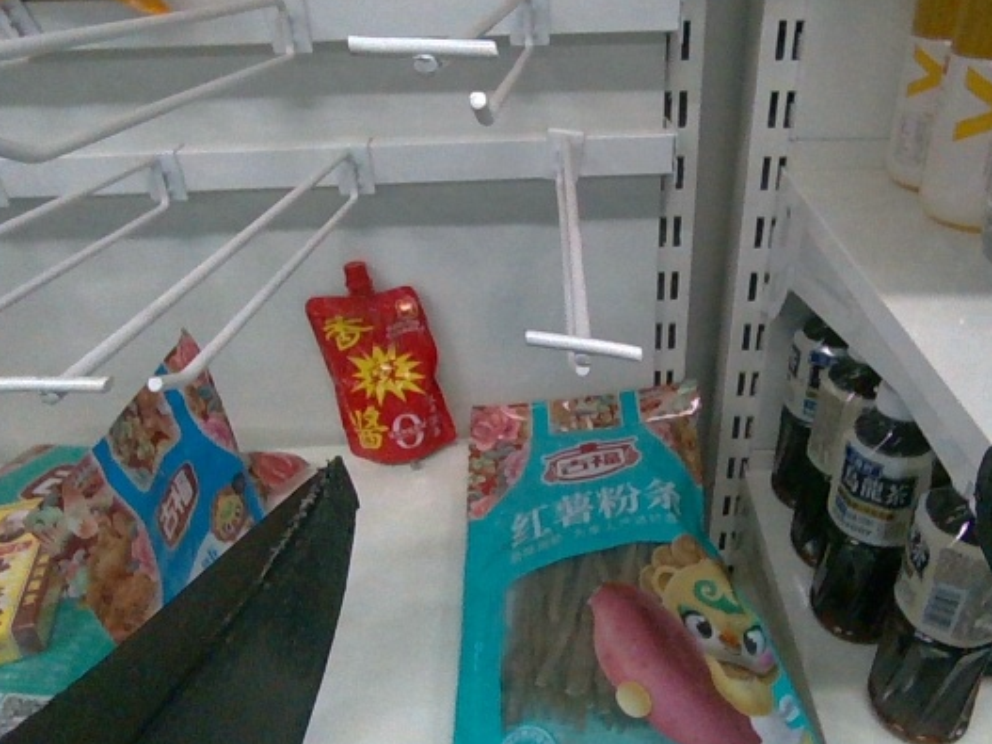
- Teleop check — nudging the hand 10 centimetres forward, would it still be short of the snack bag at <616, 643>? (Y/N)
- Y
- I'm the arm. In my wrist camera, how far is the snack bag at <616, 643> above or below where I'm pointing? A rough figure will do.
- 30 centimetres down
